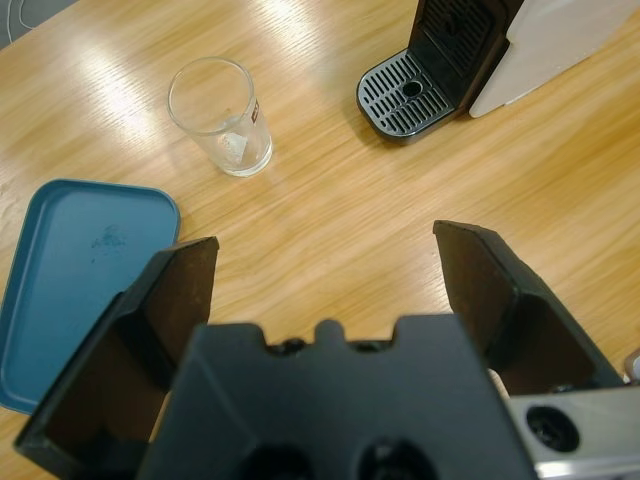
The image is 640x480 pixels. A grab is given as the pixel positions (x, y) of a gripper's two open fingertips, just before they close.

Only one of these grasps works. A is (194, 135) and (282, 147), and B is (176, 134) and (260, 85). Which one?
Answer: B

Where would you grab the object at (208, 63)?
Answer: [[176, 137], [263, 87]]

